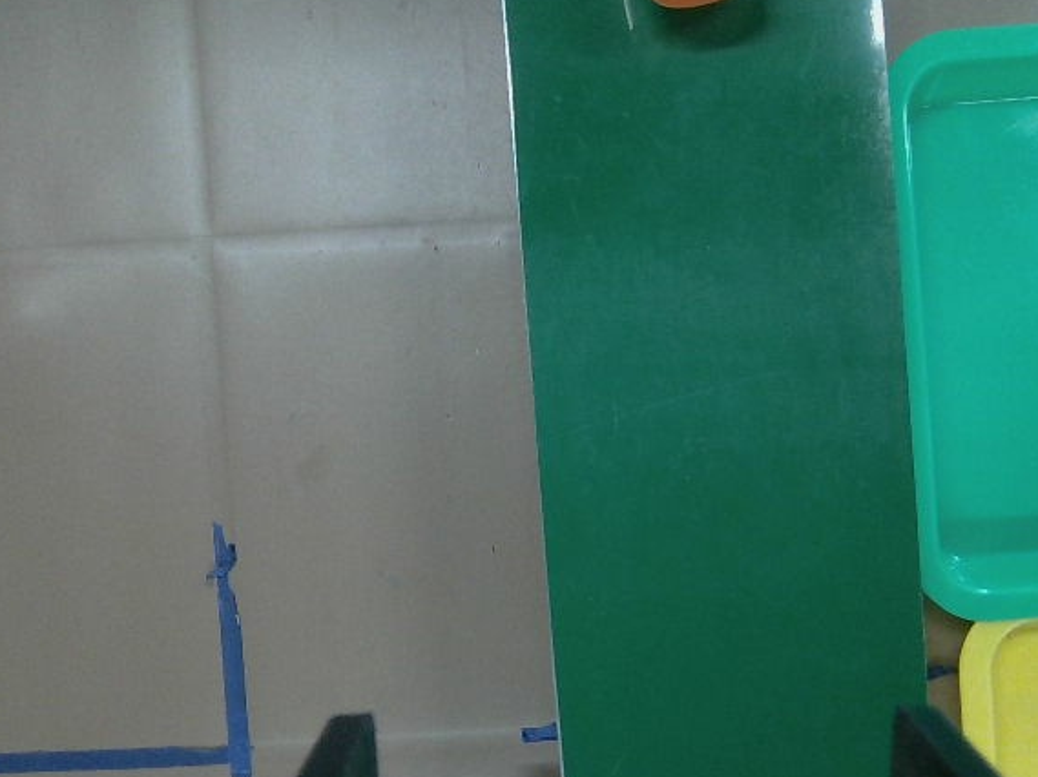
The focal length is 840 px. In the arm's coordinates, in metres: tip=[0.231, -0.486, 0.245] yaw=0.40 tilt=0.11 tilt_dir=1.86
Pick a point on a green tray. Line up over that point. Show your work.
Green tray: pixel (1020, 123)
Where the gripper would land: (594, 580)
Gap right in the image ≈ 0.208 m
Gap up in the image ≈ 0.202 m
Image right, in the arm's axes = (cos(yaw), sin(yaw)) = (cos(0.40), sin(0.40)) = (0.921, 0.389)
Image up, in the arm's axes = (-sin(yaw), cos(yaw)) = (-0.389, 0.921)
Move = gap right · image right + gap up · image up = 0.208 · (0.921, 0.389) + 0.202 · (-0.389, 0.921) = (0.113, 0.267) m
New position = tip + move = (0.231, -0.486) + (0.113, 0.267) = (0.344, -0.219) m
Length of the move = √(0.113² + 0.267²) = 0.290 m
Lined up to begin with (within 0.02 m)? 0.290 ≥ 0.02, so no
